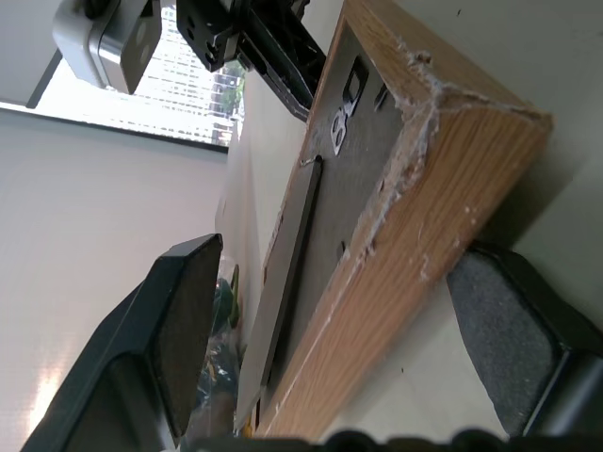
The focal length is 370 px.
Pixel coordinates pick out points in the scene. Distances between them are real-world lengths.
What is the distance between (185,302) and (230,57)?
14.4 centimetres

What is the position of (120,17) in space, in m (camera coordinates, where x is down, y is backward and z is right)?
(-0.078, -0.135, -0.067)

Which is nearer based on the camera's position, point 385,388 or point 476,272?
point 476,272

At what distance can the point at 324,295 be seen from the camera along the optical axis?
9.6cm

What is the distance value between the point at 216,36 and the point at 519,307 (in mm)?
153

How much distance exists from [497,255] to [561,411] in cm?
3.1

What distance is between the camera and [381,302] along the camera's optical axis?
8.2cm

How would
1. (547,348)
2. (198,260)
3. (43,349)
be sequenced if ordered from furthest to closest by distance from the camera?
(43,349) > (198,260) > (547,348)

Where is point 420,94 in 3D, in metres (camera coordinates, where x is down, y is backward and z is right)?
(-0.024, -0.066, 0.021)

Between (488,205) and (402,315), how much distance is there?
0.03 m

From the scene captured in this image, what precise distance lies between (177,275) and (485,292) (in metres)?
0.07

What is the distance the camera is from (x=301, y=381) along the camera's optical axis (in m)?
0.11

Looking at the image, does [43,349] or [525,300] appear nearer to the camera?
[525,300]

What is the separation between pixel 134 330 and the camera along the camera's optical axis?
6.2cm

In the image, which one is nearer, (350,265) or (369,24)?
(350,265)

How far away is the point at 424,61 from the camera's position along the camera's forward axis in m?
0.07

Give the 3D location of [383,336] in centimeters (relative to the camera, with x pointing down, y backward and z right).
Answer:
(2.6, -8.9, 2.0)

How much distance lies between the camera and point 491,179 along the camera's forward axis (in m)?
0.07

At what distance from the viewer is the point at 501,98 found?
0.07 metres

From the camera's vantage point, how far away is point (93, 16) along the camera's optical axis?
13.1 cm

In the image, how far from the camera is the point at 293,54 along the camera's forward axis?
16.9 centimetres

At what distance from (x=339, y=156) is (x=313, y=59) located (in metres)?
0.07

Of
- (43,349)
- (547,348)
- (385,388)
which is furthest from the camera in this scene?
(43,349)
